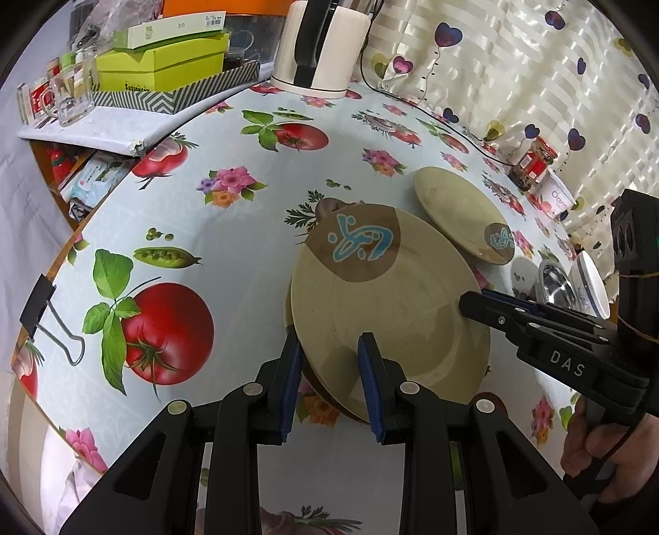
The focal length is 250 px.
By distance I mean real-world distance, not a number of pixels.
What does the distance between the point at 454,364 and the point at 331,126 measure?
12.18 inches

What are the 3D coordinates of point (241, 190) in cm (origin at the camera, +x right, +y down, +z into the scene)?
(-7.4, -7.4, 20.0)

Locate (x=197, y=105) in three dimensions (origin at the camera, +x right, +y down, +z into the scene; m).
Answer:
(-0.190, -0.250, 0.271)

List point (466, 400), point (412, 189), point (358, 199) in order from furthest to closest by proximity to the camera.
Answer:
1. point (412, 189)
2. point (358, 199)
3. point (466, 400)

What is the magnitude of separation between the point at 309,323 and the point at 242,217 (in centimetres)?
11.1

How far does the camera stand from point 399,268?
171 mm

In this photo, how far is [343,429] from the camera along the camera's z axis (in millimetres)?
129

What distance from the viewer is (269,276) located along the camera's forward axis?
0.550ft

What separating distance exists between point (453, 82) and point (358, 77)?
0.733 feet

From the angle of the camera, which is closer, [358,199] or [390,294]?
[390,294]

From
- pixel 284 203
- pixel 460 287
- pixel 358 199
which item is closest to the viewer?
pixel 460 287

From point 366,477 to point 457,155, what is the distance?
482mm

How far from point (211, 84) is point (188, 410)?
1.351ft

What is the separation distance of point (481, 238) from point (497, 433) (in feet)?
0.80

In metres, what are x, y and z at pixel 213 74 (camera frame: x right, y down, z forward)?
(-0.191, -0.339, 0.291)

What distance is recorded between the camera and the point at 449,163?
0.34 m

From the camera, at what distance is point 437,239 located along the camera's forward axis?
18.1cm

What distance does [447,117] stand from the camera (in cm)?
49.1

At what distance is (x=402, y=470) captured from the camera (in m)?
0.12

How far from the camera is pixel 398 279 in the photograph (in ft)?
0.55

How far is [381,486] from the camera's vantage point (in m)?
0.11

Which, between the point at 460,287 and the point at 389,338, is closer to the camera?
the point at 389,338
